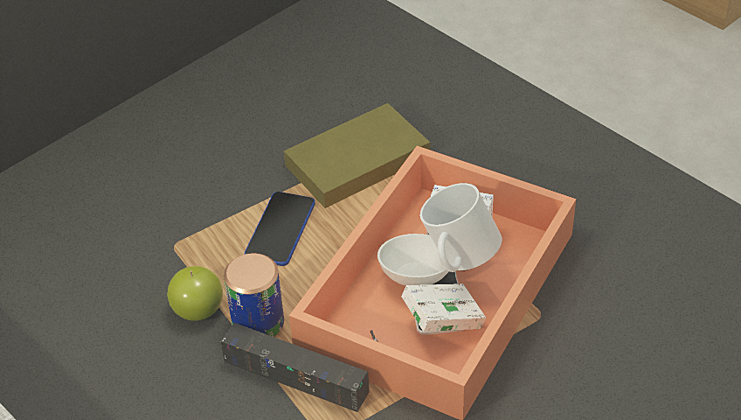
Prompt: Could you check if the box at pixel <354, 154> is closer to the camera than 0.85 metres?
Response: No.

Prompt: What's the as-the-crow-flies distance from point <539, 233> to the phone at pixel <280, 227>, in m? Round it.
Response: 0.4 metres.

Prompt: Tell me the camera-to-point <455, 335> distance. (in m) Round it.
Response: 1.8 metres.

